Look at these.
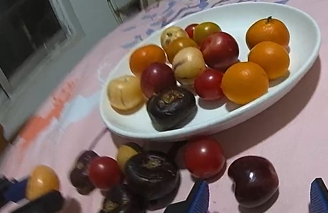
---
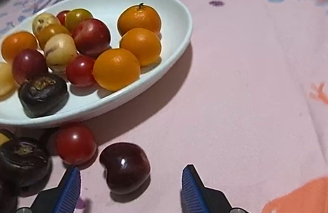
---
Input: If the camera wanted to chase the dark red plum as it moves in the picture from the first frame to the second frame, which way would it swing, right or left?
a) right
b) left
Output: b
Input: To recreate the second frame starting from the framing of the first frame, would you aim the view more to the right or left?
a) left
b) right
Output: b
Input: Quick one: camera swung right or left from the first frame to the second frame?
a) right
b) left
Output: a
